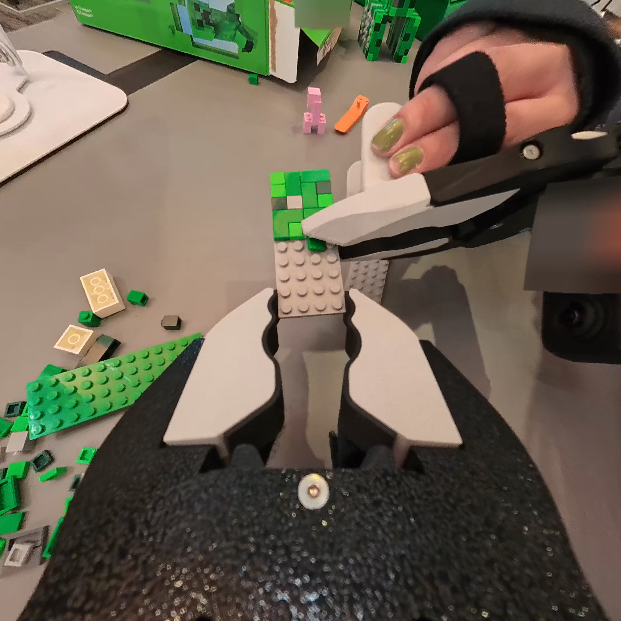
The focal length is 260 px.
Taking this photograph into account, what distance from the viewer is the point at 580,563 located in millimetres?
154

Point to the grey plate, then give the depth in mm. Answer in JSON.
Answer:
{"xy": [309, 278], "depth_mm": 128}

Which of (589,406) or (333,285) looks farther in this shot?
(589,406)

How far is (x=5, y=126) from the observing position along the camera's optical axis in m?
0.241

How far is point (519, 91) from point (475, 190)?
55 mm

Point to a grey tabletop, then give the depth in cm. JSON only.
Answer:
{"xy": [188, 208], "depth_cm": 23.6}

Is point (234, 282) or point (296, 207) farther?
point (234, 282)

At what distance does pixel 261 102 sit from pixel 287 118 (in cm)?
4.2

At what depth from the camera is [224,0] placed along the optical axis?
288 millimetres

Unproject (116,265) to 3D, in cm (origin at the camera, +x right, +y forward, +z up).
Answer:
(-15.1, 20.4, 3.5)

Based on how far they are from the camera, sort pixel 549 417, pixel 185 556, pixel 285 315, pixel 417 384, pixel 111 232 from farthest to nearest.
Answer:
pixel 111 232, pixel 549 417, pixel 285 315, pixel 417 384, pixel 185 556

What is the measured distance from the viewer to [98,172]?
0.794ft

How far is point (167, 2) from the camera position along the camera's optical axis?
301 millimetres

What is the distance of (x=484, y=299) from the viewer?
230 mm

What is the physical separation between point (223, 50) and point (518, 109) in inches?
14.90

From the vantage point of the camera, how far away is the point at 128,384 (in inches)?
6.33

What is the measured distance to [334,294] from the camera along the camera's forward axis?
0.413 feet

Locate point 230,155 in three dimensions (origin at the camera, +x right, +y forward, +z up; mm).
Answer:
(-83, 272, 162)

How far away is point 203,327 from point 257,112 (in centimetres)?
27.5

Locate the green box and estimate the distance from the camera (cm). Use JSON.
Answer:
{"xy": [174, 30], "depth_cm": 32.2}

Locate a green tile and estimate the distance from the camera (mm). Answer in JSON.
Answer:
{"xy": [316, 244], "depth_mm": 130}
